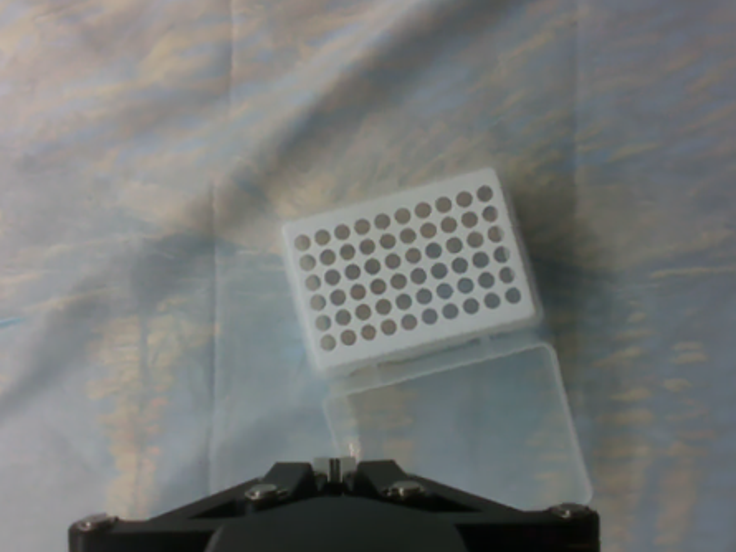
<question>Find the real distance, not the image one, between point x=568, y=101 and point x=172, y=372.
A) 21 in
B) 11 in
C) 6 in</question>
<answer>B</answer>
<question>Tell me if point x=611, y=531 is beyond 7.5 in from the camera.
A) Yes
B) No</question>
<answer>A</answer>
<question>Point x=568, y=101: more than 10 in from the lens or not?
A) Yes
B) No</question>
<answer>A</answer>
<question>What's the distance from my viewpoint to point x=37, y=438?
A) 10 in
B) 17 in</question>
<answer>B</answer>
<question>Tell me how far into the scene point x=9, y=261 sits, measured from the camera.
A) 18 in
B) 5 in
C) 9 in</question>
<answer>A</answer>
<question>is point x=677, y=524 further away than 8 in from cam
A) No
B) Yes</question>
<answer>B</answer>
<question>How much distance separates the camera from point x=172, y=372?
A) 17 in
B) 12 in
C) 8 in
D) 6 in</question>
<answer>A</answer>
